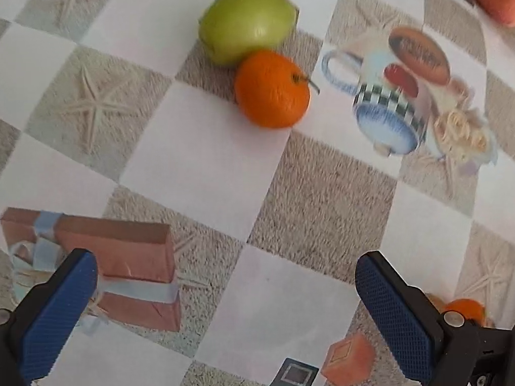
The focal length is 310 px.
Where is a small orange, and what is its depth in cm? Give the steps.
Pixel: (273, 97)
Edges: (236, 74), (307, 107)
Apparent size = √((307 - 236)² + (107 - 74)²) = 78 px
True size ≈ 3.4 cm
Distance = focal length × true size / apparent size = 310 × 3.4 / 78 = 13.5 cm
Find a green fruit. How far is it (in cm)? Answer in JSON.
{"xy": [245, 22], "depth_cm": 12.8}
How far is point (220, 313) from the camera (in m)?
0.126
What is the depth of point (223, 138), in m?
0.148
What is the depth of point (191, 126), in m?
0.149
